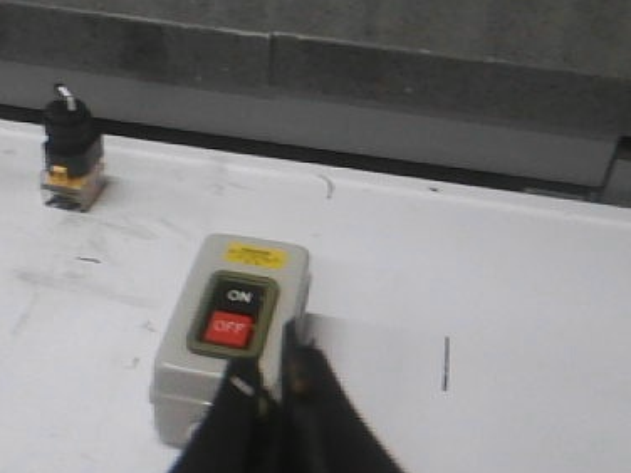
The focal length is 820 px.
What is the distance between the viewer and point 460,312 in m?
0.46

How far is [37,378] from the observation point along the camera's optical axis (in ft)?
1.30

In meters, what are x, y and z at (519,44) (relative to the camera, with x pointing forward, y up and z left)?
(0.514, 0.119, -0.125)

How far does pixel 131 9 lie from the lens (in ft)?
1.70

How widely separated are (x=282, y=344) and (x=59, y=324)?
13.6 centimetres

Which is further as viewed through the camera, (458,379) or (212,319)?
(458,379)

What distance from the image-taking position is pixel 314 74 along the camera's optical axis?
0.52 meters

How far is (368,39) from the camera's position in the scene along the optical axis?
0.51 meters

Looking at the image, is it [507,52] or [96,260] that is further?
[507,52]

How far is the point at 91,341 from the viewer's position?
0.42 metres

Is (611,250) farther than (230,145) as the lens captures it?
No

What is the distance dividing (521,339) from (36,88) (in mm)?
361

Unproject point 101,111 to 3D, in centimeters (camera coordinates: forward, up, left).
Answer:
(57.1, 8.8, 15.1)

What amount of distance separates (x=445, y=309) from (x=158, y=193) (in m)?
0.19

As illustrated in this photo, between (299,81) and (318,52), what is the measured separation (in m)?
0.02

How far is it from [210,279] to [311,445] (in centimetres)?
30.2

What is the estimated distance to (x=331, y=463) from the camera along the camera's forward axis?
83 millimetres

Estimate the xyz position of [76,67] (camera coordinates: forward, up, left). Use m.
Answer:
(0.543, 0.113, 0.161)

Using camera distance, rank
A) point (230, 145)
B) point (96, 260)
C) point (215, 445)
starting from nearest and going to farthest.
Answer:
point (215, 445), point (96, 260), point (230, 145)

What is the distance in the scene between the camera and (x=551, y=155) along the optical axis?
21.37 inches

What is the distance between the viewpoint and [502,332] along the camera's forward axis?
1.477ft

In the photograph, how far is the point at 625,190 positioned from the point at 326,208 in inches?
7.67

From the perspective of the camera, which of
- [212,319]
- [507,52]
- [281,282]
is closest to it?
[212,319]
